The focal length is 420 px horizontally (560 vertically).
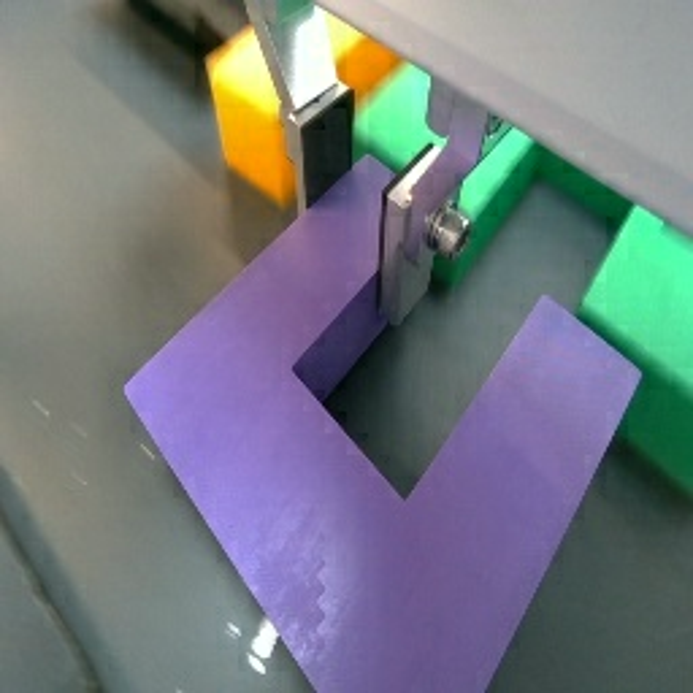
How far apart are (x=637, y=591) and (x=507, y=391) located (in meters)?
0.063

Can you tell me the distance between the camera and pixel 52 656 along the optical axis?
0.109m

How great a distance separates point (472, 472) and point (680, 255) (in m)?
0.099

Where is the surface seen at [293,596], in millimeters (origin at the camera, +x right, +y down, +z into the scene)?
(-10, 44, 97)

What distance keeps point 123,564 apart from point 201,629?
30 millimetres

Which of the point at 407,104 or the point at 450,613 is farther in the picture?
the point at 407,104

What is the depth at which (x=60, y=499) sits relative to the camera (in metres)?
0.137

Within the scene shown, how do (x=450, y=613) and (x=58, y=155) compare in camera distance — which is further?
(x=58, y=155)

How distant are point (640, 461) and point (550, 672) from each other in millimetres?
64

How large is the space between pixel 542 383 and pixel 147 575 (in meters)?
0.125

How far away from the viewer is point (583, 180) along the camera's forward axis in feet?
0.614

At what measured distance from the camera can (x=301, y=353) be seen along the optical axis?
126 millimetres

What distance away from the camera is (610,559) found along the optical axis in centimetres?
13.0

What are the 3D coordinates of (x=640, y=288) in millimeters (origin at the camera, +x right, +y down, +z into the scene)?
(98, -14, 136)

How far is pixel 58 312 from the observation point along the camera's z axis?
0.167 meters

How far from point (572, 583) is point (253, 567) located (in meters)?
0.097

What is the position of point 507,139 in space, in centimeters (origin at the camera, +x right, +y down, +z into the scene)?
(6.7, -6.1, 16.6)

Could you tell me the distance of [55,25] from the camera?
254 mm

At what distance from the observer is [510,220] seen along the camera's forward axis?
18.9 cm

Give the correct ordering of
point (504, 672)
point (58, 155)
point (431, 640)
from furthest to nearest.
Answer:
point (58, 155)
point (504, 672)
point (431, 640)

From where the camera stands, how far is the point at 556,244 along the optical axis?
0.183 metres

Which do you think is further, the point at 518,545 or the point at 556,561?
the point at 556,561

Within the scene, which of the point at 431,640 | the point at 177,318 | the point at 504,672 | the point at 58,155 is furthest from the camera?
the point at 58,155
